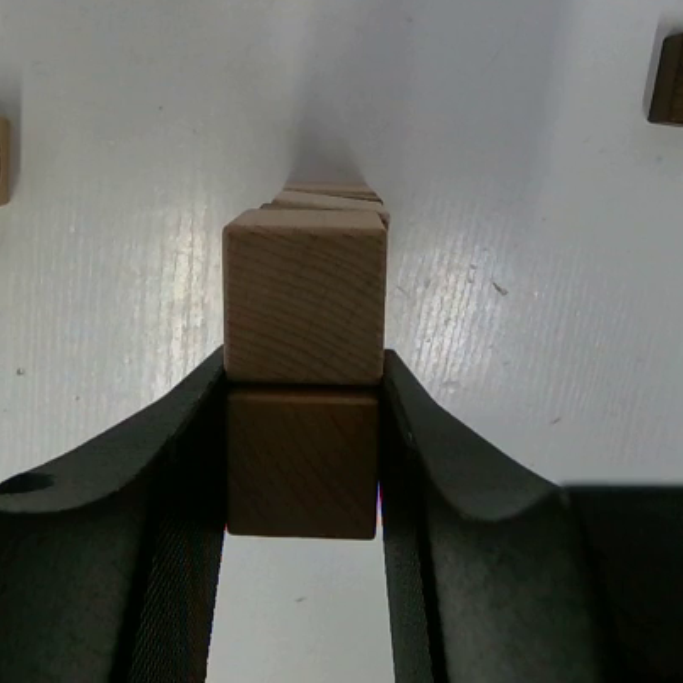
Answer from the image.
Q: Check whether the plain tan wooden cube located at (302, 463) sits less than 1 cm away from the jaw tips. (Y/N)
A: N.
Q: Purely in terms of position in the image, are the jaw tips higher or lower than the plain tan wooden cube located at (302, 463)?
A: Higher.
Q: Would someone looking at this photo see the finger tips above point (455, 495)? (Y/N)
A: Y.
